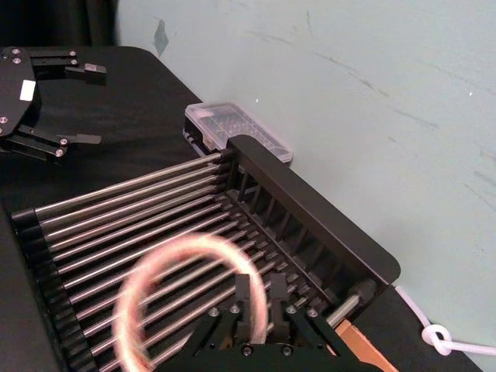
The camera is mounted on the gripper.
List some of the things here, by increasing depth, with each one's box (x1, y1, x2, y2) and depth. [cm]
orange cardboard piece: [336, 320, 398, 372], 25.3 cm
black metal dish rack: [0, 136, 400, 372], 27.6 cm
white rope: [395, 286, 496, 356], 30.3 cm
clear plastic box: [185, 102, 292, 163], 43.1 cm

